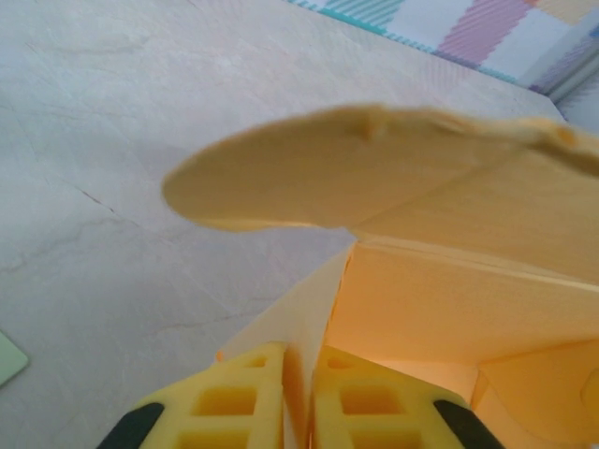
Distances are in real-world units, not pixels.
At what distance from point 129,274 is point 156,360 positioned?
4.1 centimetres

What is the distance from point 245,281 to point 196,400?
0.125 m

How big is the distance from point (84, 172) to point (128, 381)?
10.5 cm

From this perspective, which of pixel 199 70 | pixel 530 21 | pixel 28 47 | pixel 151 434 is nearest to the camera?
pixel 151 434

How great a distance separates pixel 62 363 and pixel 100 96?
5.86 inches

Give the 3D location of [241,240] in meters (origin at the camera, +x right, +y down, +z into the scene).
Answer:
(-0.029, 0.008, 0.203)

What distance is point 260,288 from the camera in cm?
19.3

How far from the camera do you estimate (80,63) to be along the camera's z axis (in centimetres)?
21.9

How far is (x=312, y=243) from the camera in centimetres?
22.2

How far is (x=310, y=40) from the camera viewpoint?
344mm

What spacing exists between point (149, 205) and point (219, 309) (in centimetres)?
6.5

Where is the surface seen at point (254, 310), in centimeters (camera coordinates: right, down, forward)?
(-2.0, 4.3, 18.5)

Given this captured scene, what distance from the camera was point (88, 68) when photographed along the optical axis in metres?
0.219

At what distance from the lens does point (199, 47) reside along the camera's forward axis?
272 millimetres

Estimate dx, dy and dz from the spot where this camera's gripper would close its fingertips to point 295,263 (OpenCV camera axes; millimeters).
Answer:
(0, -14, 117)

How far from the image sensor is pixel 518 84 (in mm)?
579

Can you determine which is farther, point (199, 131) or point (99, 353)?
point (199, 131)

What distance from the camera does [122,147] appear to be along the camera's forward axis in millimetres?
201

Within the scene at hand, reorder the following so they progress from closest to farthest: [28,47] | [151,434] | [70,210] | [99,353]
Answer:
[151,434] → [99,353] → [70,210] → [28,47]

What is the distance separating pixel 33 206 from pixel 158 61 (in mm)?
133

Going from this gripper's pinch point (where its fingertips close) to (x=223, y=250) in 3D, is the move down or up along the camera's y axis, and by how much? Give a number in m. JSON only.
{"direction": "up", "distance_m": 0.022}

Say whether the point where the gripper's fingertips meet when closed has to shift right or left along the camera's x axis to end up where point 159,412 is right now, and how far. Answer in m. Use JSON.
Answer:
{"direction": "left", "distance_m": 0.023}

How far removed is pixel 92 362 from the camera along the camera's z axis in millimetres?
145

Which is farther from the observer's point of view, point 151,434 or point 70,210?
point 70,210

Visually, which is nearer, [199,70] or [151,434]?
[151,434]

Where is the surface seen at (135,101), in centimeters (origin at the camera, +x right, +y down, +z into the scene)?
(-9.6, -7.5, 22.1)

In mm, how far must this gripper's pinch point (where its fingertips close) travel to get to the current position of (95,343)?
100
